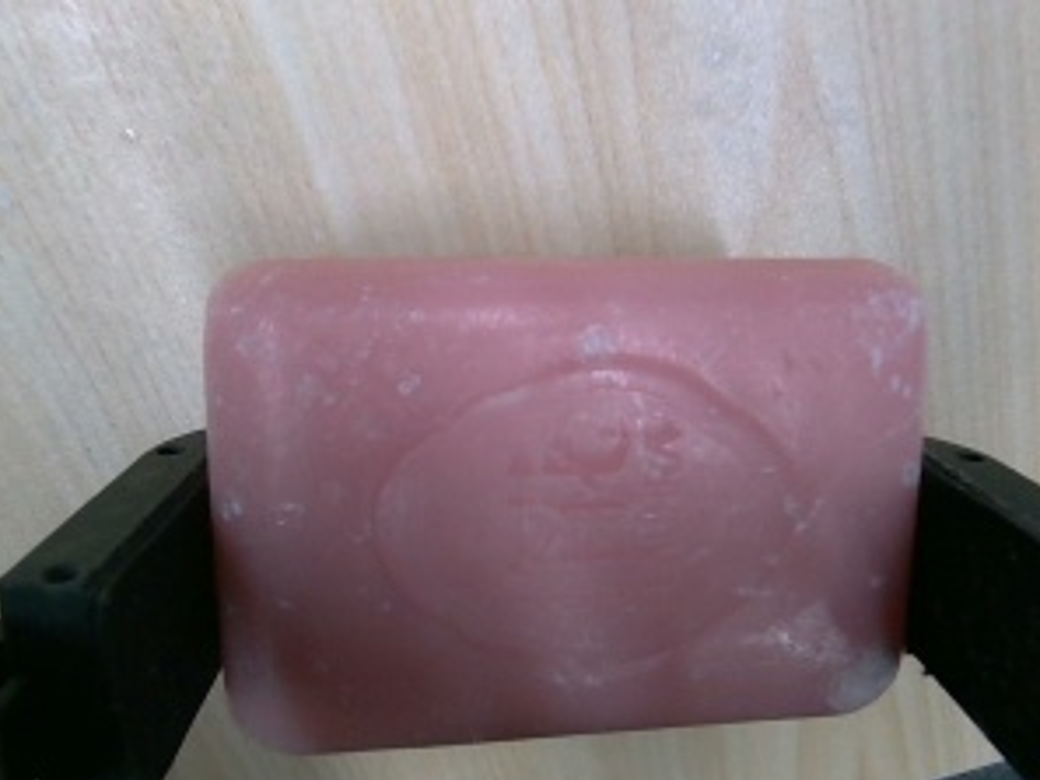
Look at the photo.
Compared to 100mm, is the soap wider?

no

what depth is the soap at
Use mm.

75mm

how long the soap in real life
Use mm.

73mm

